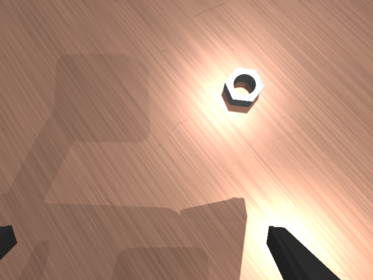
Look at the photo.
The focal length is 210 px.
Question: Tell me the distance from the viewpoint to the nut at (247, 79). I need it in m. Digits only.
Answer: 0.103

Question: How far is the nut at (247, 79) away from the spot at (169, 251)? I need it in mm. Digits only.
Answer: 90

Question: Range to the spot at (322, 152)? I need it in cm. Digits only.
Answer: 9.9

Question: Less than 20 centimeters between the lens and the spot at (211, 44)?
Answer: Yes

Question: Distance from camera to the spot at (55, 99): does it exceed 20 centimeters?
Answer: No

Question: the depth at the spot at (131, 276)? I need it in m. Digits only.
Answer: 0.096

